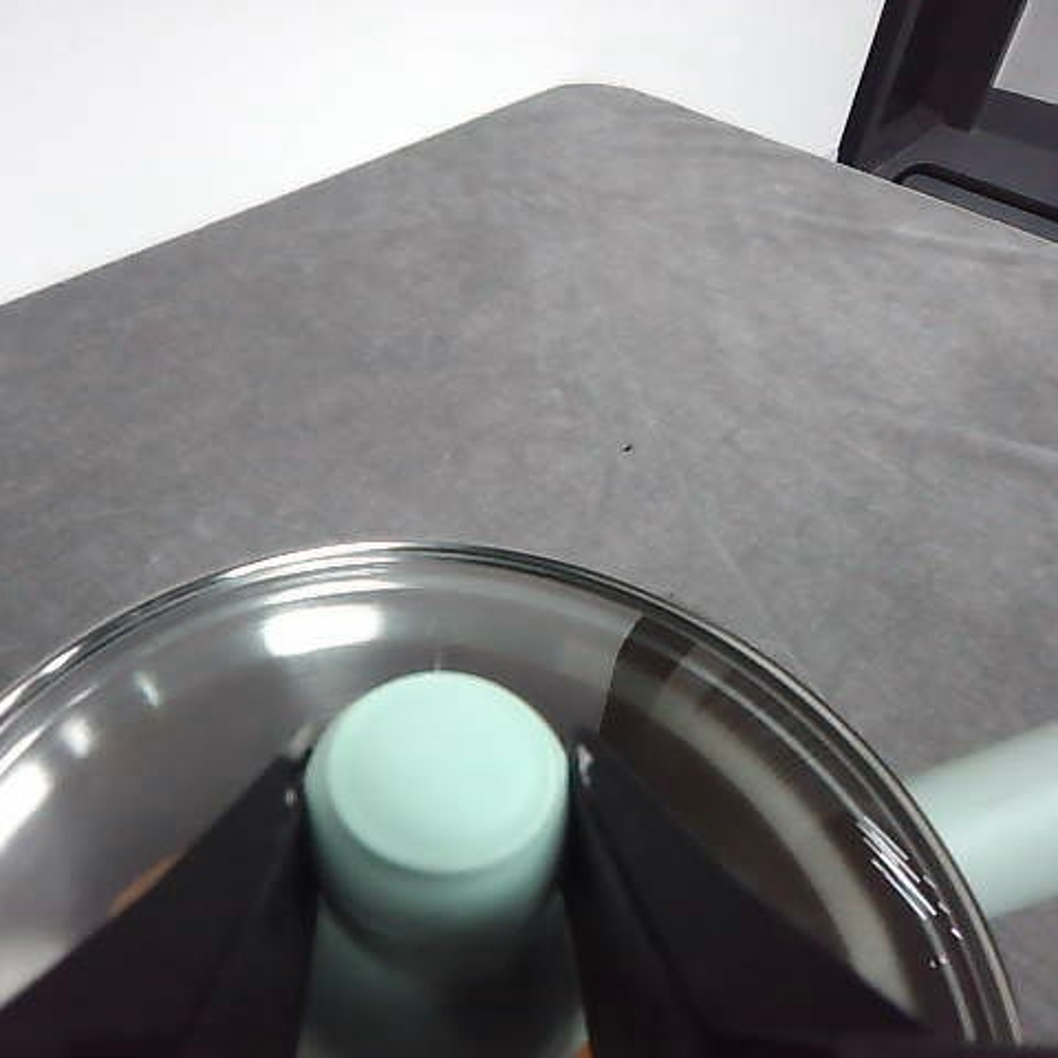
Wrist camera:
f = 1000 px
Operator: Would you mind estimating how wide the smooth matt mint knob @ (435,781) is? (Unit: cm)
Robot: It's about 2.6 cm across.
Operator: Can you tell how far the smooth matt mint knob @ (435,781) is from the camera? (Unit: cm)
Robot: That's 9.9 cm.
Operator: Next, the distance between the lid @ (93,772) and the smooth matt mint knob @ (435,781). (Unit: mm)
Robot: The distance is about 82 mm.
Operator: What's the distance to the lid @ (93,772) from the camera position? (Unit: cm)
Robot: It's roughly 16.0 cm from the lens.
